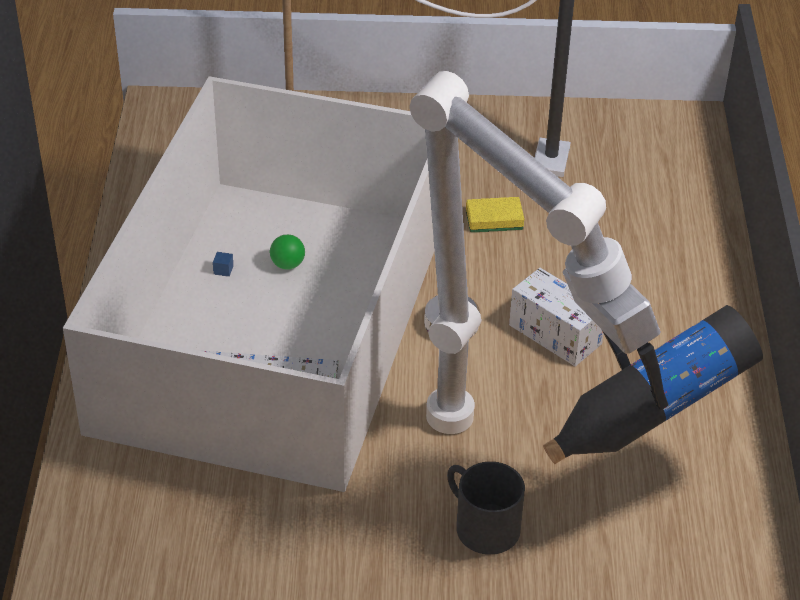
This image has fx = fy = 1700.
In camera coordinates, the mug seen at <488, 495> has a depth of 7.8 feet.
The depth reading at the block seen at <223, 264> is 8.9 feet.
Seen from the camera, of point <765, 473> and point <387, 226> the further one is point <387, 226>.
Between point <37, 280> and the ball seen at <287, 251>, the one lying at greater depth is point <37, 280>.
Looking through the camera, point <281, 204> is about 9.4 feet away.
